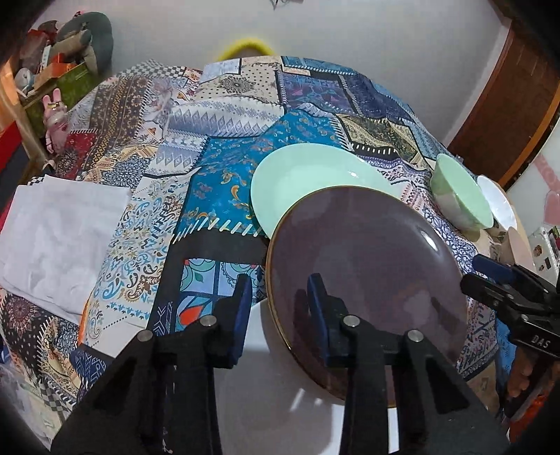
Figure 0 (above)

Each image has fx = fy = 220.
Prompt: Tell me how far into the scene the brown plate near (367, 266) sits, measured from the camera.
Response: Around 162 mm.

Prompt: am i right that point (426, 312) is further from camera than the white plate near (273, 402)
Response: Yep.

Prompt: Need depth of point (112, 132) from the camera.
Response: Around 442 mm.

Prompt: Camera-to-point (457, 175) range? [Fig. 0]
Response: Around 272 mm.

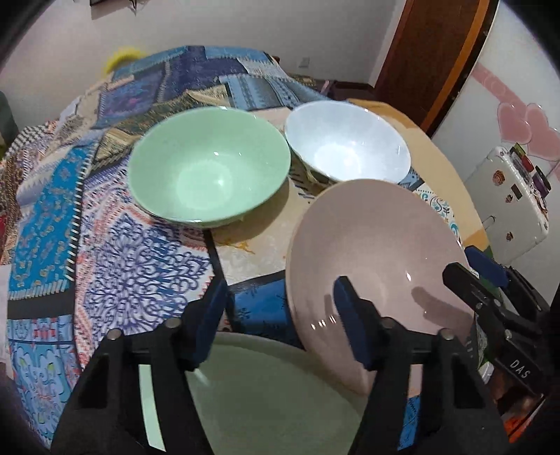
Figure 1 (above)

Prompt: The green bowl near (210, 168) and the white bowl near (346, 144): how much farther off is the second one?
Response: Around 38 mm.

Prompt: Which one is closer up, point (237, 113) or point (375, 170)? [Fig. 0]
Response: Point (375, 170).

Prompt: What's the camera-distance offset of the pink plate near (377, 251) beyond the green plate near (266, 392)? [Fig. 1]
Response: Around 66 mm.

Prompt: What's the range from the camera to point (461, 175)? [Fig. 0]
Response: Around 271 mm.

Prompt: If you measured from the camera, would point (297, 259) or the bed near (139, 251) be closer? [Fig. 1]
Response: Point (297, 259).

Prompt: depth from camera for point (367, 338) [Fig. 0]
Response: Around 66 mm.

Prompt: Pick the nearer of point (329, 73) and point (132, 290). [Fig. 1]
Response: Point (132, 290).

